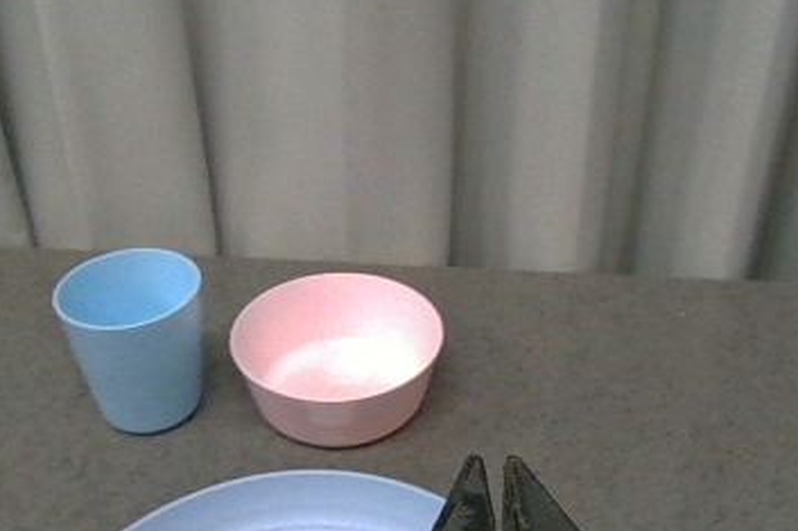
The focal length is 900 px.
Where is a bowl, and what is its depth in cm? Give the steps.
Location: (333, 351)
Edges: (236, 360), (435, 360)
Size in the image = 435 - 236 = 199 px
Actual size ≈ 11.2 cm
Distance = focal length × actual size / size in the image = 900 × 11.2 / 199 = 50.7 cm
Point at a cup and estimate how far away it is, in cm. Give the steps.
Location: (127, 306)
Edges: (127, 249), (127, 432)
Size in the image = 432 - 249 = 183 px
Actual size ≈ 10.3 cm
Distance = focal length × actual size / size in the image = 900 × 10.3 / 183 = 50.7 cm
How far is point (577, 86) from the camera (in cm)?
57.9
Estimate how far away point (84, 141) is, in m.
0.613
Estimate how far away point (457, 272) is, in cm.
64.5
